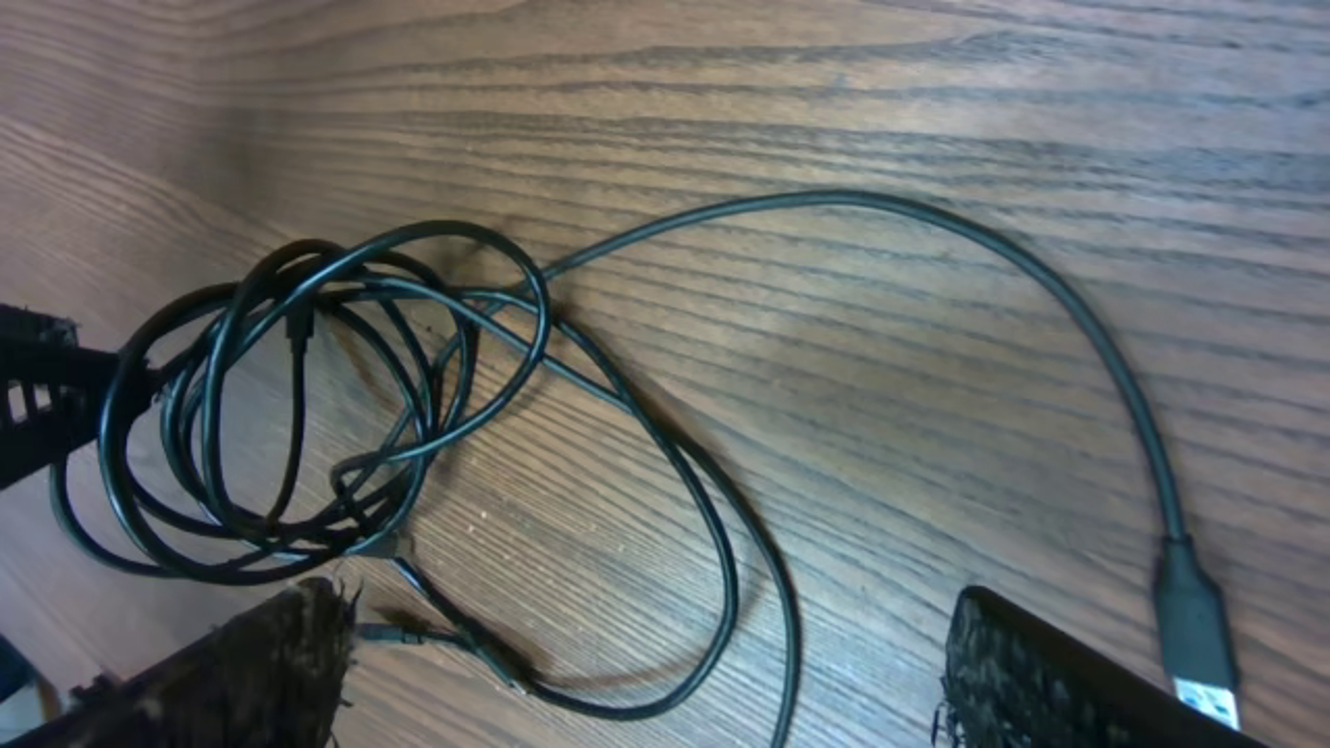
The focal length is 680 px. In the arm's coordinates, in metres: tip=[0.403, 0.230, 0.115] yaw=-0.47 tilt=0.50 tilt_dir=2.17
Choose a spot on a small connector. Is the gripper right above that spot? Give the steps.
Small connector: pixel (1198, 657)
Spot straight below the gripper: (835, 417)
Offset right in the picture ≈ 0.093 m
Offset up in the picture ≈ -0.048 m
Picture right, in the arm's axes = (cos(yaw), sin(yaw)) = (cos(-0.47), sin(-0.47)) = (0.892, -0.453)
Picture up, in the arm's axes = (-sin(yaw), cos(yaw)) = (0.453, 0.892)
Move = offset right × picture right + offset up × picture up = 0.093 × (0.892, -0.453) + (-0.048) × (0.453, 0.892) = (0.061, -0.085) m
Goal = tip + move = (0.403, 0.230) + (0.061, -0.085) = (0.464, 0.145) m
Distance to move = √(0.061² + (-0.085)²) = 0.105 m
Lined up (within 0.02 m)? 0.105 ≥ 0.02, so no
